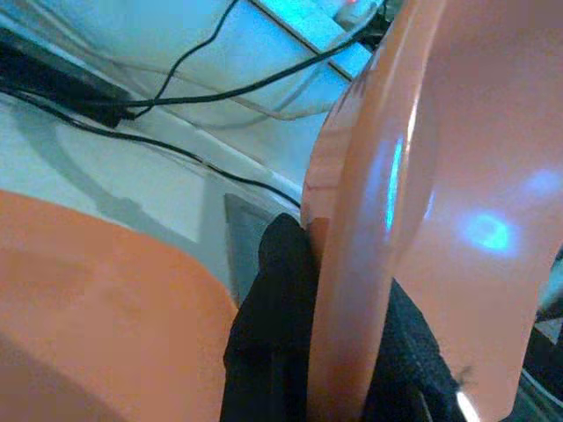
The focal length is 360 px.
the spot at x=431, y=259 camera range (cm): 17.8
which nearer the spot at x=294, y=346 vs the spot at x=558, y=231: spot at x=294, y=346
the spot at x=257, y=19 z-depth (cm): 40.3
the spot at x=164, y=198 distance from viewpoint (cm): 34.2
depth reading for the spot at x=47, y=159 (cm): 28.0
